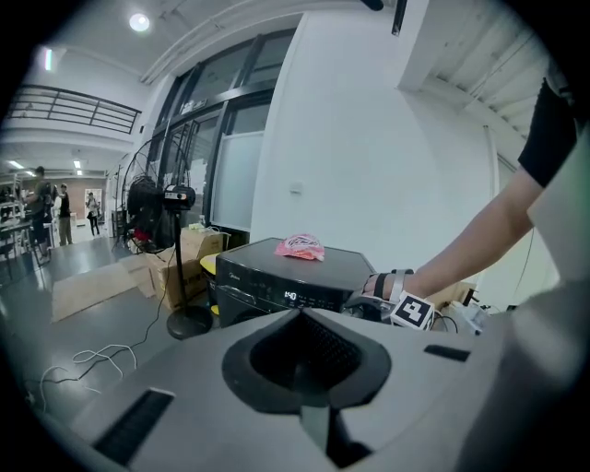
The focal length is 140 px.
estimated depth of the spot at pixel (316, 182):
104.0 cm
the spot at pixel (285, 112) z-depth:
99.2 cm
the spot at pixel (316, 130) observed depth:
96.0 cm
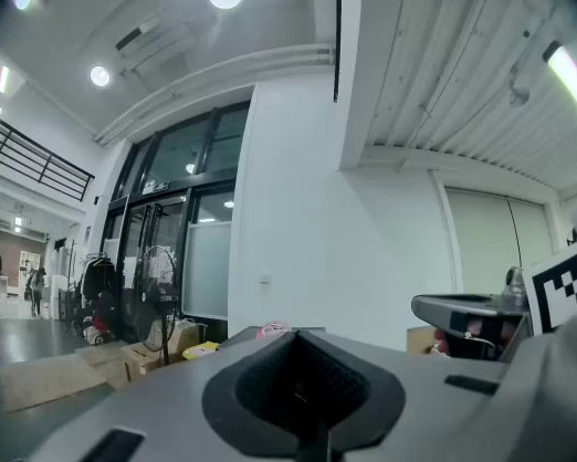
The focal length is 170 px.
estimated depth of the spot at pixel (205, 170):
255.2 cm
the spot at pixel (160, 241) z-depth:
225.5 cm
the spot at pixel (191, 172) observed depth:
252.7 cm
